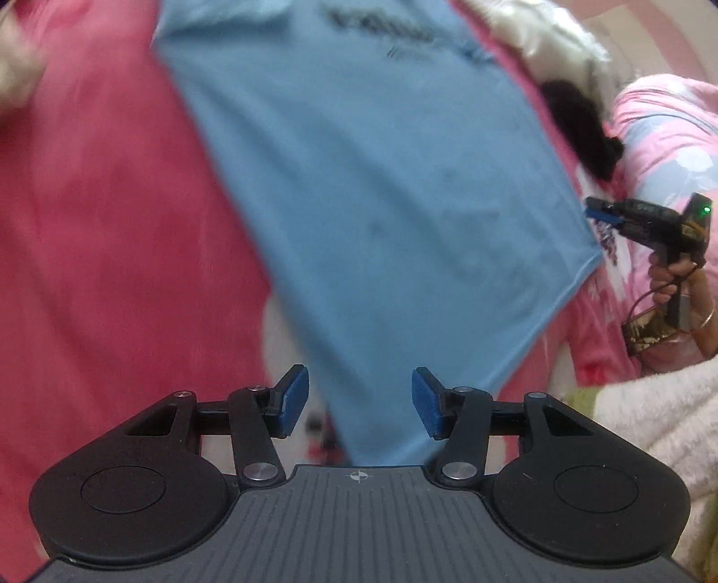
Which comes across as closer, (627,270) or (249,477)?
(249,477)

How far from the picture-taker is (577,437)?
0.213 ft

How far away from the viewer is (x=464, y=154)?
0.275 m

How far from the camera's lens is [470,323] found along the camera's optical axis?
0.237m

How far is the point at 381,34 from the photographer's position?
26.0cm

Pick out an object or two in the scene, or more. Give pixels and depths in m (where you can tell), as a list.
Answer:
- pink bedspread (103, 224): 0.126 m
- light blue T-shirt (382, 189): 0.216 m
- pink patterned quilt (664, 135)
- pale fleecy blanket (651, 426)

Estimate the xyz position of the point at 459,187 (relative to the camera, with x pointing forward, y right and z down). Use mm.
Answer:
(260, 81, -89)

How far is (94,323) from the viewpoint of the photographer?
0.392 ft

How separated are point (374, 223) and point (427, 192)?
59 millimetres

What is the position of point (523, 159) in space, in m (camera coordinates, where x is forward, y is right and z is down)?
(0.343, 0.193, -0.161)

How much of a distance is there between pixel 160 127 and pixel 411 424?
0.234 meters

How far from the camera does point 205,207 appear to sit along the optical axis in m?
0.162

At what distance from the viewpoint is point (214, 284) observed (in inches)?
6.15

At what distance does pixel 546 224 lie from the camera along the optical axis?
0.334 metres

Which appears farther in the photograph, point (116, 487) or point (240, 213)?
point (240, 213)

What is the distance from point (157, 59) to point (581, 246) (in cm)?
50.4

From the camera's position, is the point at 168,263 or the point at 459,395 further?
the point at 168,263
